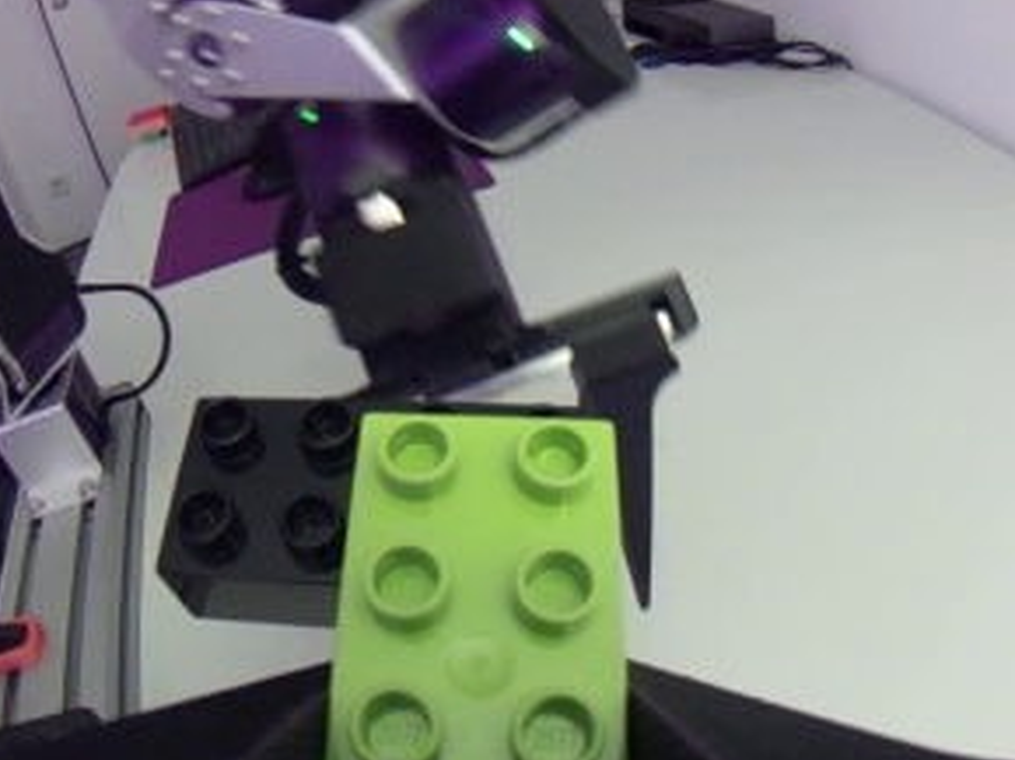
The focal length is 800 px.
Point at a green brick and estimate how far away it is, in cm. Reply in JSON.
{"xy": [474, 747], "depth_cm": 8.3}
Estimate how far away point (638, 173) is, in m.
0.709
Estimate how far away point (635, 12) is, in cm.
104.5
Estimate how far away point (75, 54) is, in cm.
209.2
